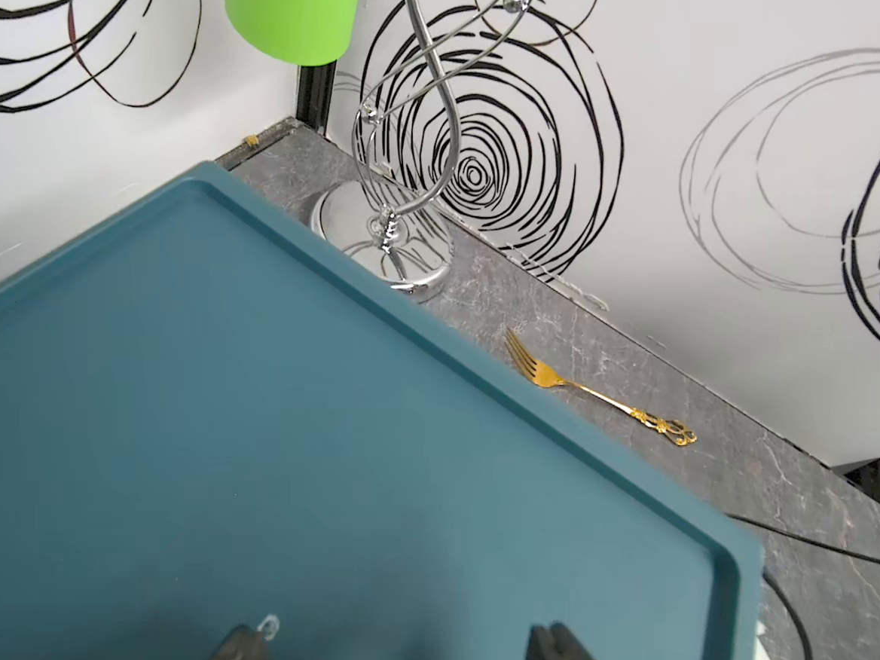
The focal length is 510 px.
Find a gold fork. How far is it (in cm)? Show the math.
Location: (514, 343)
Edge pixels: (507, 348), (685, 445)
Span in pixels = sqrt((685 - 507)^2 + (445 - 348)^2) = 203 px
Actual span ≈ 18.2 cm
Depth = focal length * actual span / span in pixels = 510 * 18.2 / 203 = 45.7 cm
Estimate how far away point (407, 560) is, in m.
0.123
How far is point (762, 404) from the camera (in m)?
0.558
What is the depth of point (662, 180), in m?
0.484
